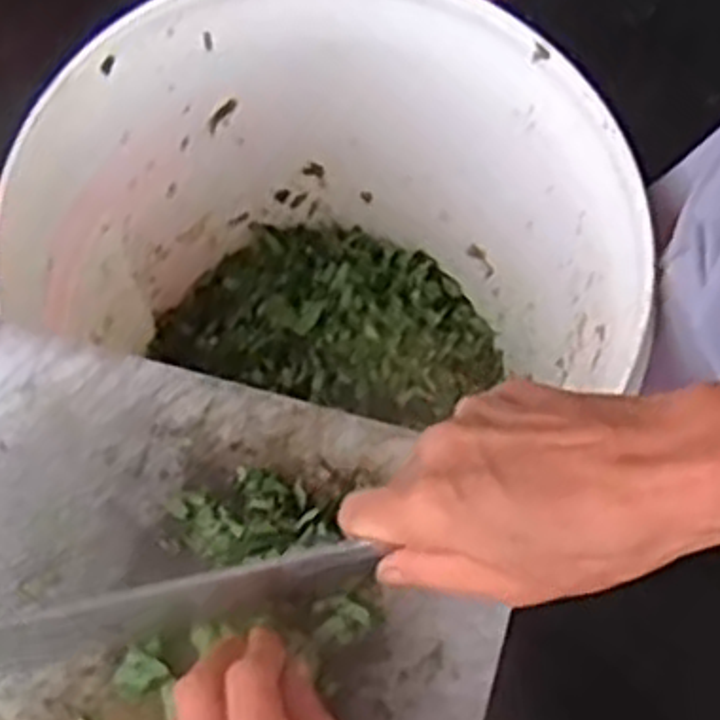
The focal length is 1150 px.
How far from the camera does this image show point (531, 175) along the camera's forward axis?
0.669 metres

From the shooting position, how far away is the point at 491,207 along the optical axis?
726mm

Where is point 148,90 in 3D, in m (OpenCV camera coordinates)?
(-0.114, -0.143, 0.639)

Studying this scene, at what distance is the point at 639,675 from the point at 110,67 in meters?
0.521

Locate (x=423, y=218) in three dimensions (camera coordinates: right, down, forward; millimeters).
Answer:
(42, -93, 790)

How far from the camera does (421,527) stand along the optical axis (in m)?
0.362

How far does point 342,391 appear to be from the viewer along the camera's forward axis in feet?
2.460

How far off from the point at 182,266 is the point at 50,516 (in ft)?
1.096

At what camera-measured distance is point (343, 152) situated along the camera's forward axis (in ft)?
2.456

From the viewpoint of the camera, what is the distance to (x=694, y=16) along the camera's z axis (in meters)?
0.978

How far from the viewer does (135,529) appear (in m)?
0.486

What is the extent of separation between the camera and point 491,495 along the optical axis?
352mm

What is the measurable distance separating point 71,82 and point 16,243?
8.5 cm

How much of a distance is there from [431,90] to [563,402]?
33.8cm

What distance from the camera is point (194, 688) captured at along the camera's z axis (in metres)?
0.408

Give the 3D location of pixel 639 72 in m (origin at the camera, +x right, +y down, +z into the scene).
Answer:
(0.229, -0.232, 0.978)

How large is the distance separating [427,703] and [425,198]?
39.0 centimetres

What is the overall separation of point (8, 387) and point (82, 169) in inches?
6.41
